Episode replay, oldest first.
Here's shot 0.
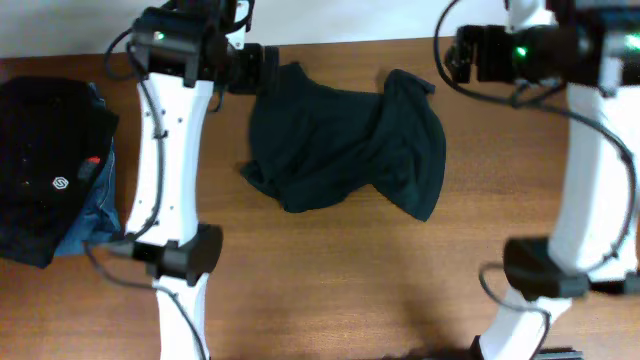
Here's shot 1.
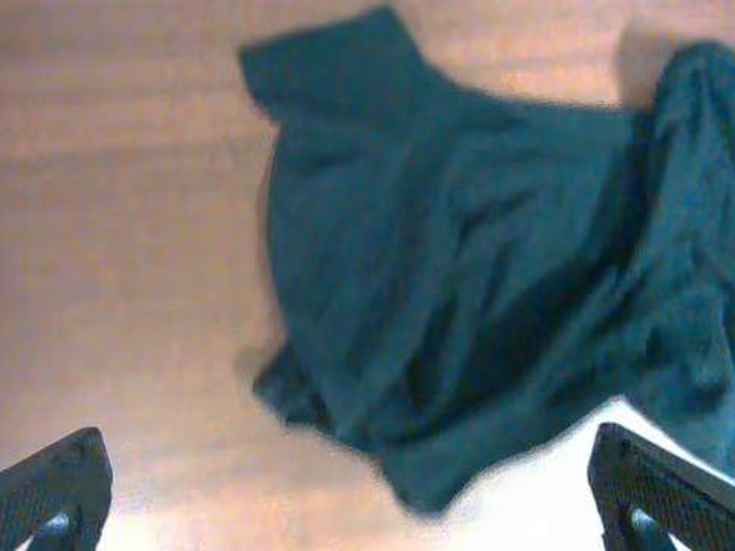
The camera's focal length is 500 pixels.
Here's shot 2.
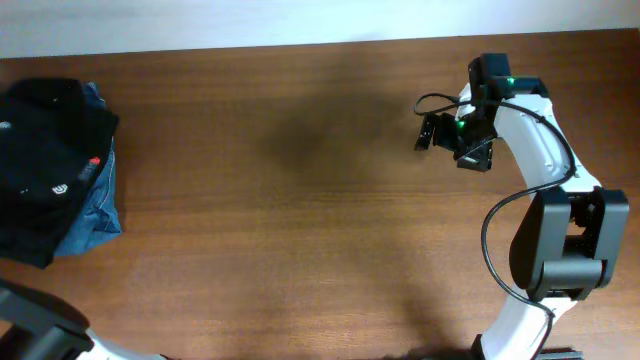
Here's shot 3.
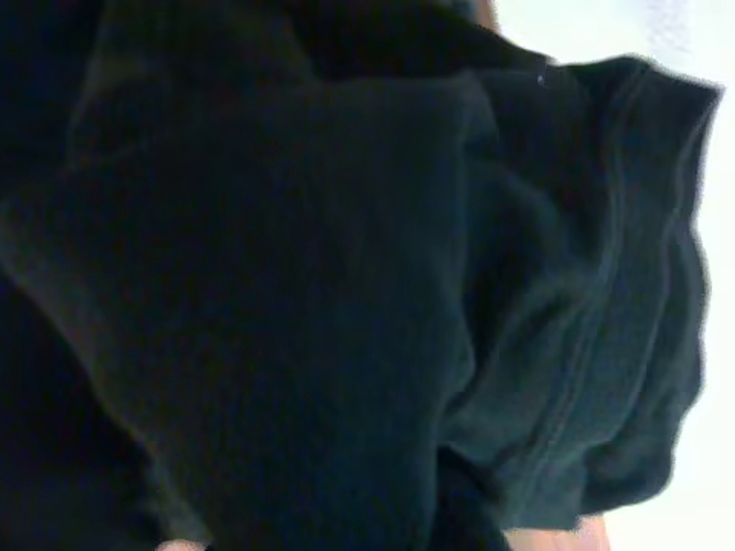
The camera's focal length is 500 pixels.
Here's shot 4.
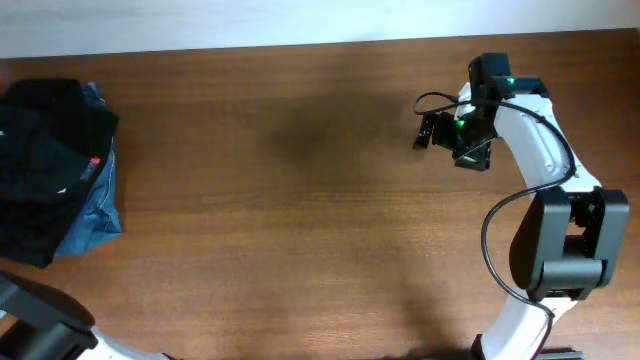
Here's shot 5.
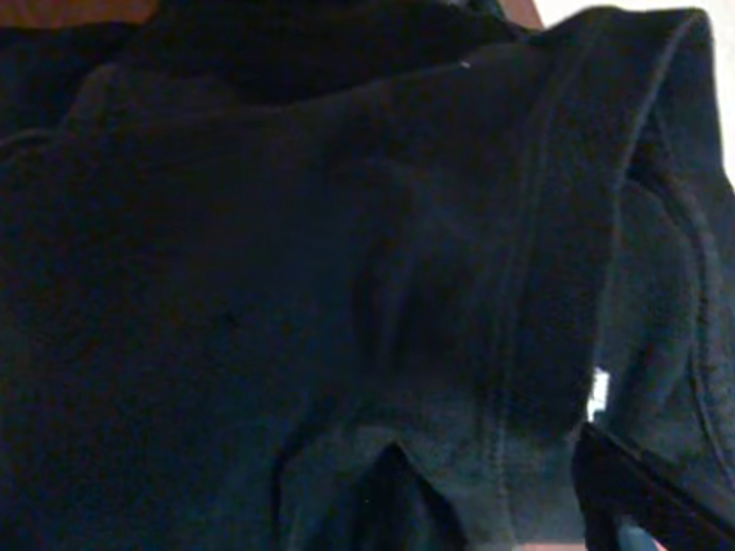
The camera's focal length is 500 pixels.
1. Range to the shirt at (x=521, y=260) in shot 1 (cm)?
40.2 centimeters, roughly.
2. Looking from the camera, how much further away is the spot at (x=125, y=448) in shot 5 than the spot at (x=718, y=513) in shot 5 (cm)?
That's about 3.1 centimeters.
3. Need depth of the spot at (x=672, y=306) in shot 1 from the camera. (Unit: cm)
Approximately 40.9 centimeters.
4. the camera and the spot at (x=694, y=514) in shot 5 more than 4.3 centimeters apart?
yes
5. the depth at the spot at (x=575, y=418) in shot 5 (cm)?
The camera is 8.7 centimeters from the spot at (x=575, y=418) in shot 5.
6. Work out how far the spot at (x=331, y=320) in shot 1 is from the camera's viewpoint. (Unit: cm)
Roughly 38.4 centimeters from the viewpoint.
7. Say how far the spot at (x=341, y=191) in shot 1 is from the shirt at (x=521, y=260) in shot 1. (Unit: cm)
Looks like 15.4 centimeters.
